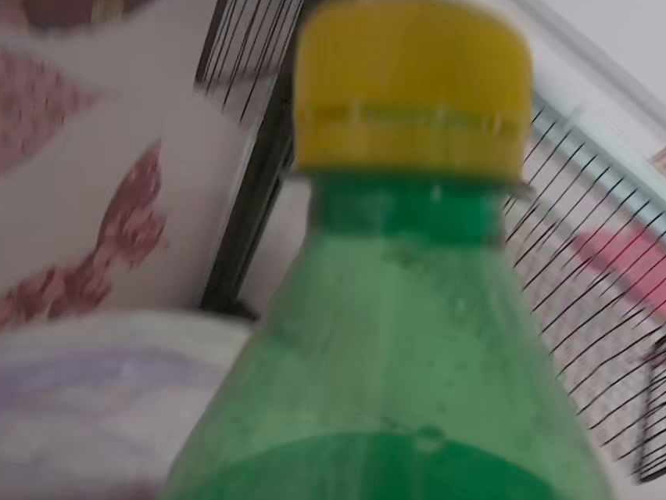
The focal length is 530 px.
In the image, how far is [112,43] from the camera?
0.327 meters

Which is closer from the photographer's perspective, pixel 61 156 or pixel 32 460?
pixel 32 460

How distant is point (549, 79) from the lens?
1.292ft

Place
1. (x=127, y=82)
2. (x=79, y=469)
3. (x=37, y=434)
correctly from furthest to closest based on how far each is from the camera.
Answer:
1. (x=127, y=82)
2. (x=79, y=469)
3. (x=37, y=434)

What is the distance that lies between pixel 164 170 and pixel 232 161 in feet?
0.308

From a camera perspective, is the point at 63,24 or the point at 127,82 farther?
the point at 127,82

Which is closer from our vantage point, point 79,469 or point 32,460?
point 32,460

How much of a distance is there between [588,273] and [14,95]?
43.0 cm

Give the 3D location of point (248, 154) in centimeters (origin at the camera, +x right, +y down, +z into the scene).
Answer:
(-7.8, -8.6, 55.2)

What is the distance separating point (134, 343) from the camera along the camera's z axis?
27.8cm

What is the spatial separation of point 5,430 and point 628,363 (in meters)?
0.489

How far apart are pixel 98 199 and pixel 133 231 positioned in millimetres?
67

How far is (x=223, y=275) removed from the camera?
2.155ft

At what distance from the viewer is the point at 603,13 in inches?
14.48

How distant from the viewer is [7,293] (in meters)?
0.393

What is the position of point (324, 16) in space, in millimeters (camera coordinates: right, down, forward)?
(0, -29, 75)

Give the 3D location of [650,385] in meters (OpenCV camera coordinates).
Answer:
(0.316, 0.124, 0.467)

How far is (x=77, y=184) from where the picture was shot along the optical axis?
0.380 m

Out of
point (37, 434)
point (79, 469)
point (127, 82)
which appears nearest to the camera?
point (37, 434)

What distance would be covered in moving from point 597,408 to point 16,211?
0.524m

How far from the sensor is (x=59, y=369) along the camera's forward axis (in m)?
0.269

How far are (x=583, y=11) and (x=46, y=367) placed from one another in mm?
394

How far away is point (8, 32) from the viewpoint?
27.5 cm
